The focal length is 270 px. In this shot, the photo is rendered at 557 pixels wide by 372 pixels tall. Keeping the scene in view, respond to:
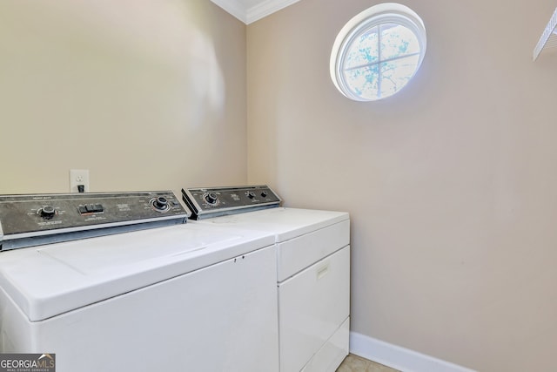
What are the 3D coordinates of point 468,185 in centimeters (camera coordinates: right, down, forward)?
(94, 0, 133)

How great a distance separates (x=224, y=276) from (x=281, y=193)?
1243 millimetres

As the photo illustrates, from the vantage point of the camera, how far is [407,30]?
164 centimetres

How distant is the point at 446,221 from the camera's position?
54.7 inches

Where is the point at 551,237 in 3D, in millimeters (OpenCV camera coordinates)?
(1184, 223, 1170)

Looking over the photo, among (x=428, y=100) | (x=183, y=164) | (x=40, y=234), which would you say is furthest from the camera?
(x=183, y=164)

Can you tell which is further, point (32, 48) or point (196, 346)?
point (32, 48)

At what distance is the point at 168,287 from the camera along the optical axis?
657mm

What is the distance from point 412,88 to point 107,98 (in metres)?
1.59

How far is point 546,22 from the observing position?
1.16m

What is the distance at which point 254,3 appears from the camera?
6.64 feet

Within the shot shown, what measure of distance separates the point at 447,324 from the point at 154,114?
1957 millimetres

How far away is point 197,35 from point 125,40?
1.66 ft

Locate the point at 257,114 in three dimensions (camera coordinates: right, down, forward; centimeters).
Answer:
(-17, -56, 213)

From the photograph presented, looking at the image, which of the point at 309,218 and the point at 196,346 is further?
the point at 309,218

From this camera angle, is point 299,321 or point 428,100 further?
point 428,100

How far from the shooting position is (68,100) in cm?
122

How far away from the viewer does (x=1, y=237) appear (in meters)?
0.81

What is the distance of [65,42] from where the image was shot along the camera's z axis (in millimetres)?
1209

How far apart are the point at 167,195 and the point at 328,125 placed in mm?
1070

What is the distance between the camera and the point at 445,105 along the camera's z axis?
4.51 feet

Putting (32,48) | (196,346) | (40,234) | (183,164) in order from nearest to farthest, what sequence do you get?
1. (196,346)
2. (40,234)
3. (32,48)
4. (183,164)

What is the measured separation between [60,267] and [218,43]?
1.78m
